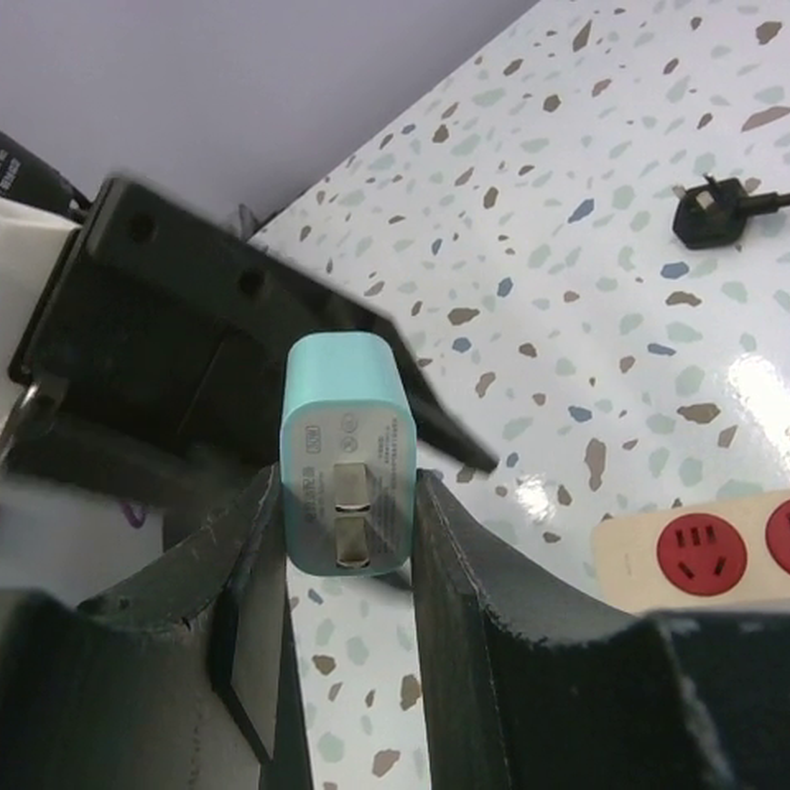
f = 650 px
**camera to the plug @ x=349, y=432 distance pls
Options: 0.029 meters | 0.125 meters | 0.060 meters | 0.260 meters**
0.125 meters

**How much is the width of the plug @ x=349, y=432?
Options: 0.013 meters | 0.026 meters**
0.026 meters

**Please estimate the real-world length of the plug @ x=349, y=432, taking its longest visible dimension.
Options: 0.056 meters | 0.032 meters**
0.056 meters

